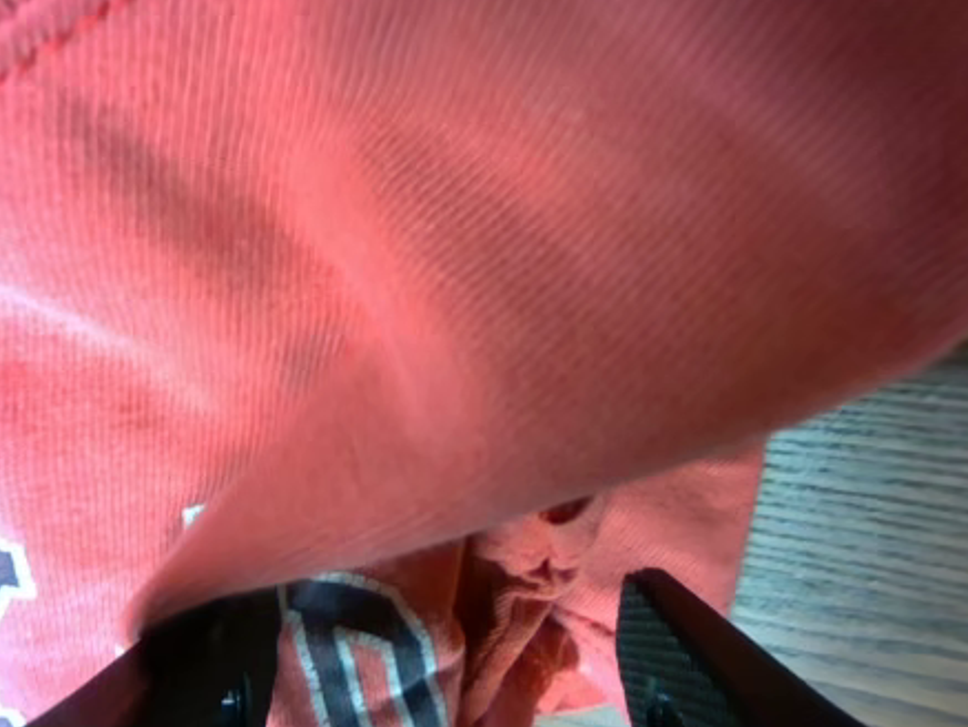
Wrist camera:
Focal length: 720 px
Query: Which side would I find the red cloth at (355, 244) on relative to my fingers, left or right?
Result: Left.
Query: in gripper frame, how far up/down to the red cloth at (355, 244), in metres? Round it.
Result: 0.05 m up.
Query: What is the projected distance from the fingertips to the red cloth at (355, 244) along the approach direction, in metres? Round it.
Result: 0.01 m.
